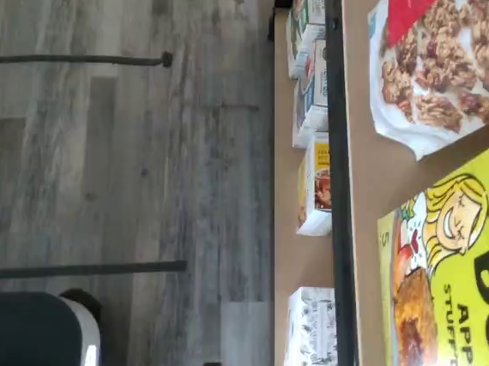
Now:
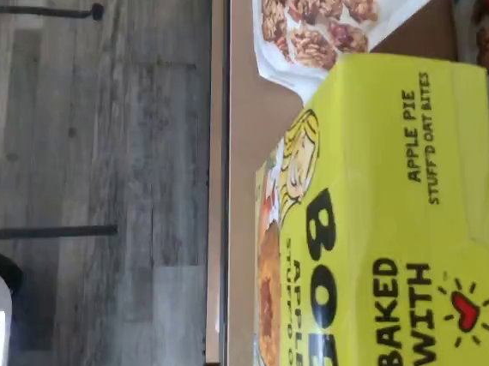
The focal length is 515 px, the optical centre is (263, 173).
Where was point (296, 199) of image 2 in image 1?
[456, 250]
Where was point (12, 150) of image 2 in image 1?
[90, 190]
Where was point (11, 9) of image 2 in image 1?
[89, 59]
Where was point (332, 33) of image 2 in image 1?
[461, 100]
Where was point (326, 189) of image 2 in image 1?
out of view
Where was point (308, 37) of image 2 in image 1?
[435, 102]
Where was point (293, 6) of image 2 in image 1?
[422, 76]
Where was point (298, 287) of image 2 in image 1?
[465, 328]
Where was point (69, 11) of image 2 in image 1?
[141, 60]
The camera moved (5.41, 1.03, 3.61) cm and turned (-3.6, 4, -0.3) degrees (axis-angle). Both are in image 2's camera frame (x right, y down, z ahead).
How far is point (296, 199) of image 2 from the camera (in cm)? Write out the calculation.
Match in image 1: (456, 250)
Lens distortion: small
With the camera's turn undone = (456, 250) rotated by (3.6, -4, 0.3) degrees = (414, 217)
Parallax in x = 414 - 296 = 118 px
Pixels from centre = 414 - 263 = 151 px
Depth = (focal length * move right - pixels from centre * move ahead) / parallax = (515 * 5.41 - 151 * 3.61) / 118 = (2786.15 - 545.11) / 118 = 2241.04 / 118 = 19.0 cm
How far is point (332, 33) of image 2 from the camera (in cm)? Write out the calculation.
Match in image 1: (461, 100)
Lens distortion: small
With the camera's turn undone = (461, 100) rotated by (3.6, -4, 0.3) degrees = (423, 70)
Parallax in x = 423 - 332 = 91 px
Pixels from centre = 423 - 263 = 160 px
Depth = (focal length * move right - pixels from centre * move ahead) / parallax = (515 * 5.41 - 160 * 3.61) / 91 = (2786.15 - 577.6) / 91 = 2208.55 / 91 = 24.3 cm
